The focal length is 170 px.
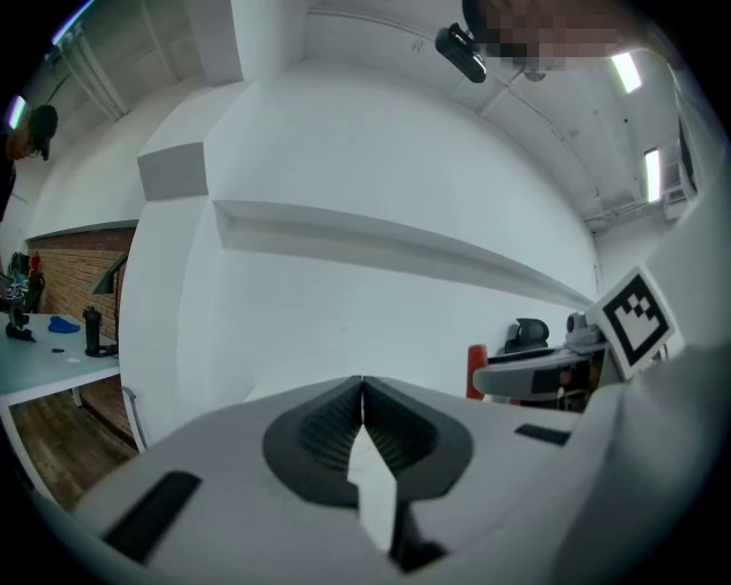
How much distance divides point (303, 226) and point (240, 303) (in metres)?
0.429

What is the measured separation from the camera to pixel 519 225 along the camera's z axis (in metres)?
0.876

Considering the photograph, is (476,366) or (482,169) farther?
(482,169)

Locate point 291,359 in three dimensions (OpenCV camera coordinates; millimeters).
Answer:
(-303, 276, 653)

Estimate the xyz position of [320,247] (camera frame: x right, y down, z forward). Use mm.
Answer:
(-197, -199, 731)

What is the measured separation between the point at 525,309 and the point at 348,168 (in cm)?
150.5

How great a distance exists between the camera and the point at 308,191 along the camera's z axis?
0.582m

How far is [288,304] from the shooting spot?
2.214ft

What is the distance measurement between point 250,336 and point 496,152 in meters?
2.059

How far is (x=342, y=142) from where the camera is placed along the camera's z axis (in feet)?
2.082

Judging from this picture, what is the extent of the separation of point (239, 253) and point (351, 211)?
0.514 m

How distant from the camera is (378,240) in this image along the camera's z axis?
2.618ft

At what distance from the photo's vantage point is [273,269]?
0.675 m

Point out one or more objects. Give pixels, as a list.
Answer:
- meat (476,355)

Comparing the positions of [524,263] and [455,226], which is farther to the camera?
[524,263]

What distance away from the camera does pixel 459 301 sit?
87.4cm

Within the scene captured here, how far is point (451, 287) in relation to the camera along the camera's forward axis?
0.869 metres

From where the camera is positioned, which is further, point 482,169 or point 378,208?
point 482,169
